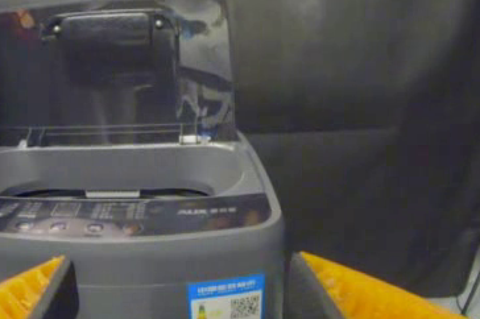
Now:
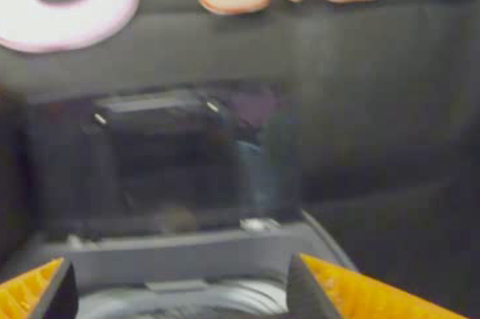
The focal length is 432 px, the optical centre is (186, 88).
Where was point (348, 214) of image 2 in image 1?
[290, 149]
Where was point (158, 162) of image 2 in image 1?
[107, 79]
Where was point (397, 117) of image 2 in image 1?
[343, 59]
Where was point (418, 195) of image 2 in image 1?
[361, 139]
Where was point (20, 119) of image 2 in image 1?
out of view
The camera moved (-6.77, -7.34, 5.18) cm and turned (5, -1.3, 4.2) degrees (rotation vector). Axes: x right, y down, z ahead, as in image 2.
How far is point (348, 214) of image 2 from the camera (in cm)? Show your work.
Same point in image 1: (290, 149)
Lens distortion: too large to triangulate
Estimated depth ~ 66.6 cm
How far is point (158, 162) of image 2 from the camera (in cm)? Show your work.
Same point in image 1: (107, 79)
Lens distortion: too large to triangulate
Estimated depth ~ 62.4 cm
